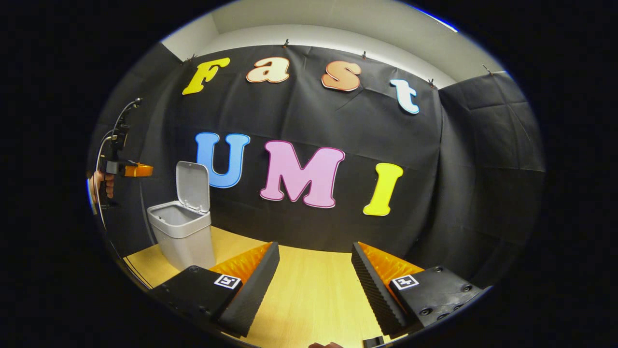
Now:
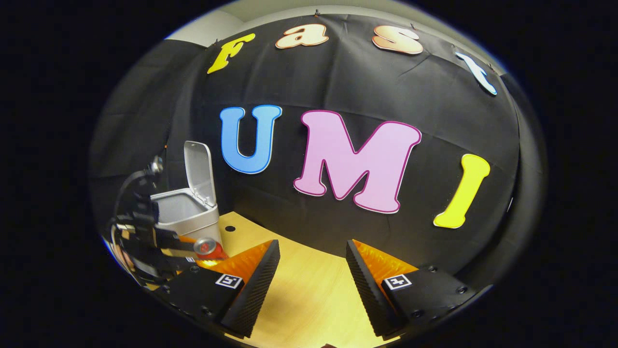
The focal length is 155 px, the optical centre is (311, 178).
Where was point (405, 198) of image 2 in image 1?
[338, 196]
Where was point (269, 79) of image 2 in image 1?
[240, 112]
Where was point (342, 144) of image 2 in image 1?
[293, 164]
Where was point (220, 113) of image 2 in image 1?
[196, 137]
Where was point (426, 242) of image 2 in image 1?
[361, 227]
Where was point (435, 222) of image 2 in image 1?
[365, 212]
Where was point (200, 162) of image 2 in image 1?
[196, 178]
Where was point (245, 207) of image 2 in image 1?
[218, 214]
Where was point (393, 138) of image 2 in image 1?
[326, 158]
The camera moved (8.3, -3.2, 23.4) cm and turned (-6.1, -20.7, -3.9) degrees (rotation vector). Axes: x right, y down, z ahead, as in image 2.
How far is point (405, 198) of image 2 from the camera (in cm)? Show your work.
In image 1: (338, 196)
Lens distortion: too large to triangulate
Depth ≈ 43.2 cm
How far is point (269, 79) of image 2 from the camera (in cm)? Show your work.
In image 1: (240, 112)
Lens distortion: too large to triangulate
Depth ≈ 49.1 cm
